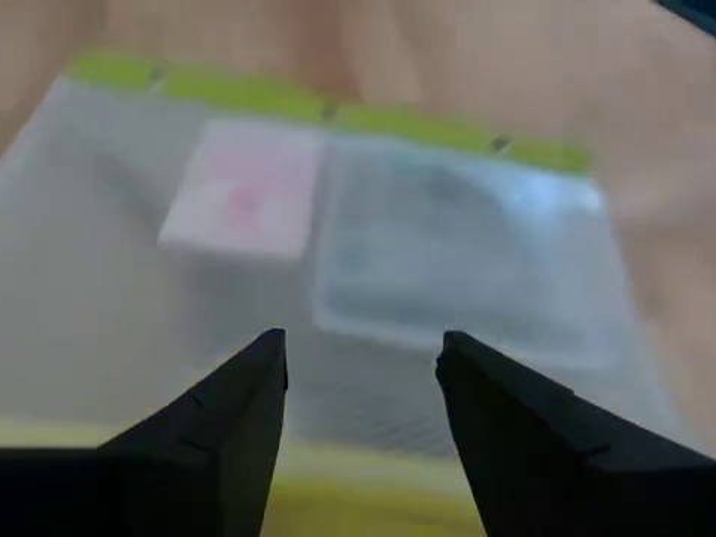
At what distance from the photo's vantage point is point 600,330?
0.845 feet

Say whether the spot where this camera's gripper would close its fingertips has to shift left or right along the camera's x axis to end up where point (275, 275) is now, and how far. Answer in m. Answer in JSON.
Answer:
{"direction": "left", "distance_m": 0.042}

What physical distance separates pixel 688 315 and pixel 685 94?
0.204 metres

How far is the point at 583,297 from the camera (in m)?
0.267

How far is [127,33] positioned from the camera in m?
0.329

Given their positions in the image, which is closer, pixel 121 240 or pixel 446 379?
pixel 446 379

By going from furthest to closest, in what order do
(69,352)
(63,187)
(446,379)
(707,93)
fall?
(707,93) → (63,187) → (69,352) → (446,379)

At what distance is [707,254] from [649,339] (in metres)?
0.080

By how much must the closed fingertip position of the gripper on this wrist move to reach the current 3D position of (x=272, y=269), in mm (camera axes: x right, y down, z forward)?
(-44, -18, 130)

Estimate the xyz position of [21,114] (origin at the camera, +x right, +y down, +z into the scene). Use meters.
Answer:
(-0.203, -0.093, 0.274)

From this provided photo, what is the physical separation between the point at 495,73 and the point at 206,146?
0.722 feet

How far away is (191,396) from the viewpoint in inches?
2.84

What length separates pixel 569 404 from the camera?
74mm

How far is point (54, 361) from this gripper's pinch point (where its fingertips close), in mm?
162

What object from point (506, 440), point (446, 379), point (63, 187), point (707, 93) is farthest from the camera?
point (707, 93)

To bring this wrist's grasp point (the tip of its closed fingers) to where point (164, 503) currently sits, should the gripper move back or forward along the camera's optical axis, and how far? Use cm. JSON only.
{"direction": "back", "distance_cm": 6.5}

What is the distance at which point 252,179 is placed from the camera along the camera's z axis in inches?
10.63

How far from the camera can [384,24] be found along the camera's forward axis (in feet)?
1.246

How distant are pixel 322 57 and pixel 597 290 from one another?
0.236m

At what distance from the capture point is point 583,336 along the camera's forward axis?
25.4cm

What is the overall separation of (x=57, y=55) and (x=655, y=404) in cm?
40.4

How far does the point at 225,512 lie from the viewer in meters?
0.063

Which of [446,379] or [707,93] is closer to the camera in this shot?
[446,379]

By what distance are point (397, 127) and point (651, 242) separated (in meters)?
0.165

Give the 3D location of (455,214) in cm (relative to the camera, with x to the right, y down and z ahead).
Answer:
(5.5, -3.1, 28.5)

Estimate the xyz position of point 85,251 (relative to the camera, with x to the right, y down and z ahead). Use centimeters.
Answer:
(-13.6, -0.9, 23.1)

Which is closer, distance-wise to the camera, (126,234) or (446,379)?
(446,379)
